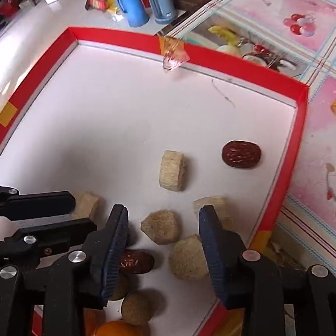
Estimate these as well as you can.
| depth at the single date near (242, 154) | 15.5 cm |
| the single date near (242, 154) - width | 1.9 cm |
